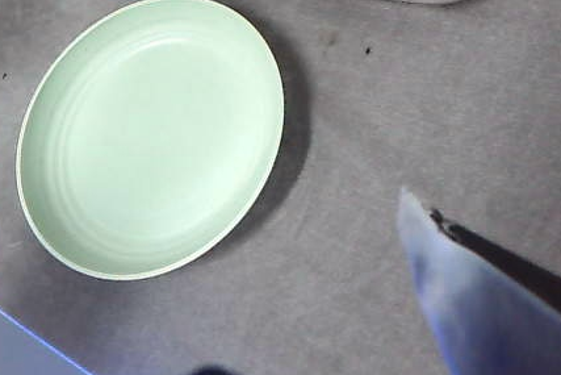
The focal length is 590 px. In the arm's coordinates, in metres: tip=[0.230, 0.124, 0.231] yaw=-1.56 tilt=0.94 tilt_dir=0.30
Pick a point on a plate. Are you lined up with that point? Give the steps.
Plate: pixel (153, 133)
Where the gripper would land if lowered straight down: (350, 345)
Error right in the picture ~ -0.117 m
Error up in the picture ~ 0.139 m
Picture right, in the arm's axes = (cos(yaw), sin(yaw)) = (cos(-1.56), sin(-1.56)) = (0.011, -1.000)
Picture up, in the arm's axes = (-sin(yaw), cos(yaw)) = (1.000, 0.011)
Move = error right * picture right + error up * picture up = -0.117 * (0.011, -1.000) + 0.139 * (1.000, 0.011) = (0.138, 0.119) m
Target = tip + move = (0.230, 0.124) + (0.138, 0.119) = (0.368, 0.243) m
Distance to move = sqrt(0.138**2 + 0.119**2) = 0.182 m
Lined up (within 0.02 m)? 0.182 >= 0.02, so no
